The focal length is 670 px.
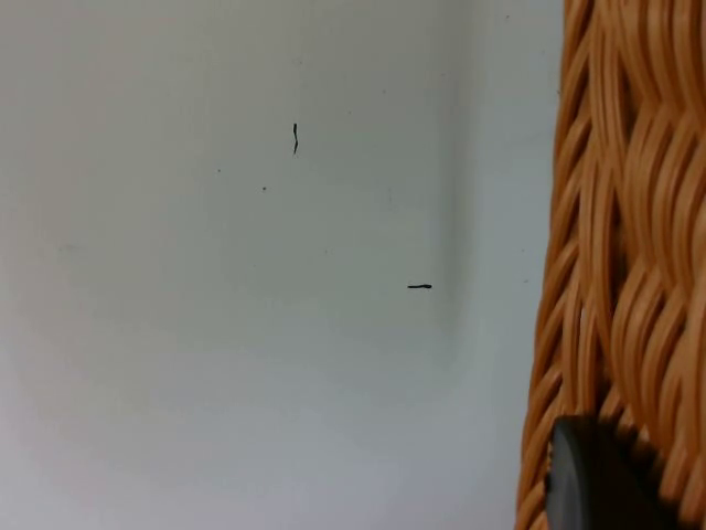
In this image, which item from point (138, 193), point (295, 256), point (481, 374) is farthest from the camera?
point (481, 374)

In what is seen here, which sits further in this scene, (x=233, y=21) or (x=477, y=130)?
(x=477, y=130)

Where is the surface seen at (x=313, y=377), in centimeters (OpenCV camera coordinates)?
(-2.2, 5.0, 34.0)

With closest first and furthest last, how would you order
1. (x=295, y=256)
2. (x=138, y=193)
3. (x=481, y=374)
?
(x=138, y=193) → (x=295, y=256) → (x=481, y=374)

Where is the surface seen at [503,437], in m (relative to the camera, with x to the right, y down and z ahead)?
(0.085, 0.094, 0.398)

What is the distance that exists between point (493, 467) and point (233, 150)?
0.236 meters

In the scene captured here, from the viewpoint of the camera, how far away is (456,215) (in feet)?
1.169

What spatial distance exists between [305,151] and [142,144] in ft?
0.237

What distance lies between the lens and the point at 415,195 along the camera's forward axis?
0.344 metres

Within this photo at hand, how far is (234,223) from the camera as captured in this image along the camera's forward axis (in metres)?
0.309

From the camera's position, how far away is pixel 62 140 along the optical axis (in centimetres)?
27.4

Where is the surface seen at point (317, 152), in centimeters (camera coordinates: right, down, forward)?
(-1.9, -5.9, 31.9)

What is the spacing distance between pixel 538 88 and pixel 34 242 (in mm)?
257

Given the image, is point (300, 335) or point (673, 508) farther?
point (300, 335)

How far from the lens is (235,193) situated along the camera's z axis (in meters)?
0.306

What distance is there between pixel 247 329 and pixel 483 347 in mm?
137

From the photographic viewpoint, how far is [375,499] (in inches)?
14.54

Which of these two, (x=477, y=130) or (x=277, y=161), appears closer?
(x=277, y=161)

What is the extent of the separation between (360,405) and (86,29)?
0.215 meters

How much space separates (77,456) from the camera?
0.986 ft

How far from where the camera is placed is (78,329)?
0.290 meters

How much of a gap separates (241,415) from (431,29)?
0.209 meters

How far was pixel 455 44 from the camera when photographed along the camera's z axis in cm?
33.7
